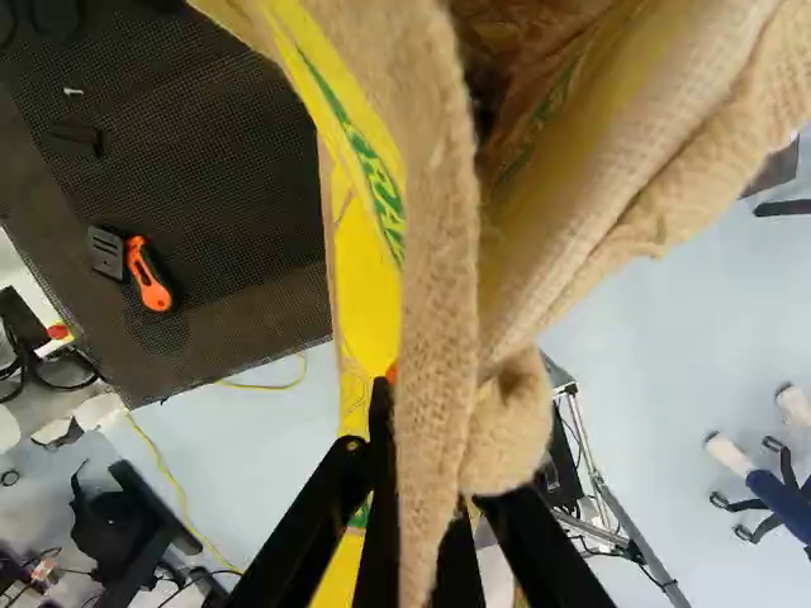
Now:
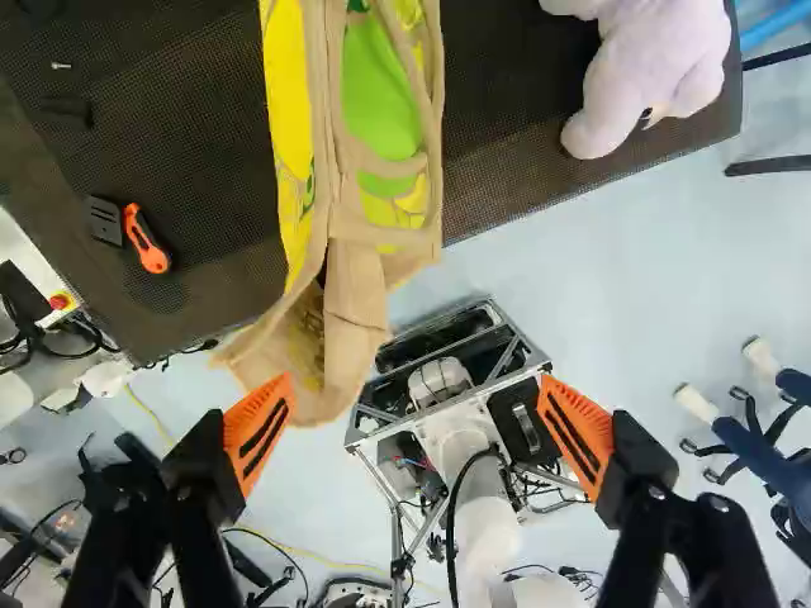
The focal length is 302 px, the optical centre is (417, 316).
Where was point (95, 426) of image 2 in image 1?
[90, 453]
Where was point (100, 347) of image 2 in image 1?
[99, 378]
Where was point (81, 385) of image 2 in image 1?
[73, 420]
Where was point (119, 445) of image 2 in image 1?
[113, 473]
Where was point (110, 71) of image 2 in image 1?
[123, 100]
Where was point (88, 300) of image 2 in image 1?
[86, 332]
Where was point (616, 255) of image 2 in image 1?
[640, 294]
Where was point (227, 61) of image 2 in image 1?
[247, 94]
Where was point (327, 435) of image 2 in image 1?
hidden
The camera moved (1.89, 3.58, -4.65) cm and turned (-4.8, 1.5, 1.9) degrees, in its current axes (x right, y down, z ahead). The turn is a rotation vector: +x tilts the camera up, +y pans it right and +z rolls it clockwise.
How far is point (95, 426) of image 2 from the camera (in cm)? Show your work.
In image 1: (90, 453)
Lens distortion: too large to triangulate
Depth ≈ 134.0 cm
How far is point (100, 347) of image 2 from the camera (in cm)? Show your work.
In image 1: (99, 378)
Lens distortion: too large to triangulate
Depth ≈ 69.3 cm
